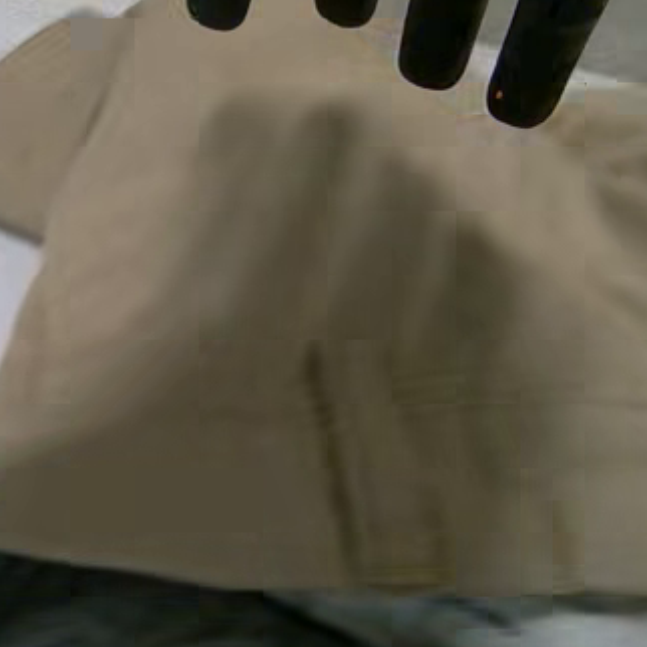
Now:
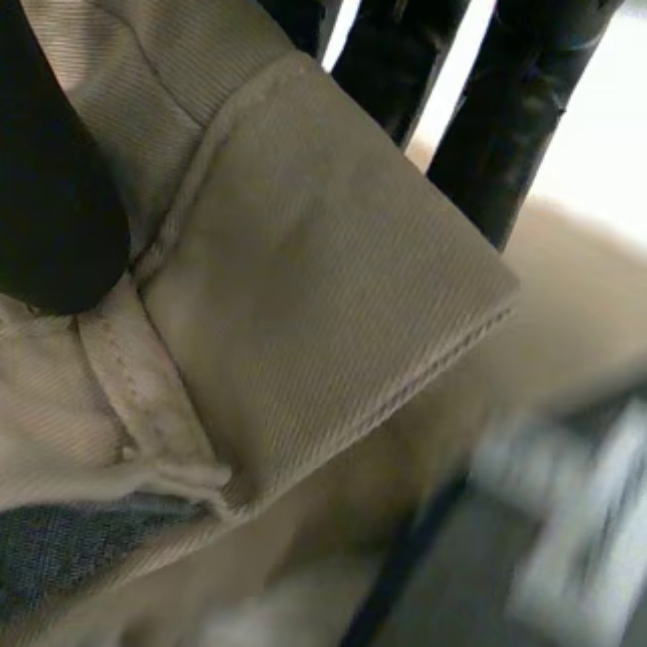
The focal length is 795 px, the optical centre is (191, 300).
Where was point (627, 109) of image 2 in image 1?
out of view
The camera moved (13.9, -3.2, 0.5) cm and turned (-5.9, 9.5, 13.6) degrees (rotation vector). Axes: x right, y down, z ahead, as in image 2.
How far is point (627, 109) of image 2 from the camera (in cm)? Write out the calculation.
Match in image 1: out of view, so can't triangulate
Depth ~ 46.8 cm
